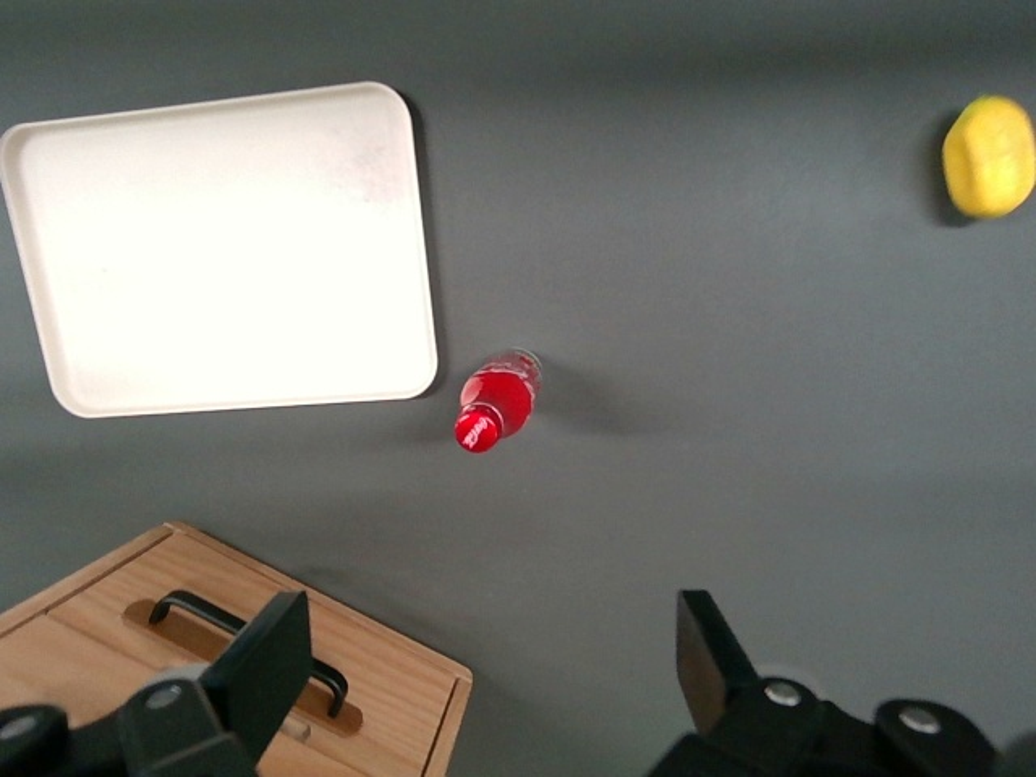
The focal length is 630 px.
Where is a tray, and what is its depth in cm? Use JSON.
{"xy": [220, 245], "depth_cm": 54.7}
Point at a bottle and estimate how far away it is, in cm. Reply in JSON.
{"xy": [497, 402], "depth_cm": 41.3}
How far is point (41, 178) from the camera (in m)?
0.548
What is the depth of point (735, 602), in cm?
57.6
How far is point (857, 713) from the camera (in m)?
0.589
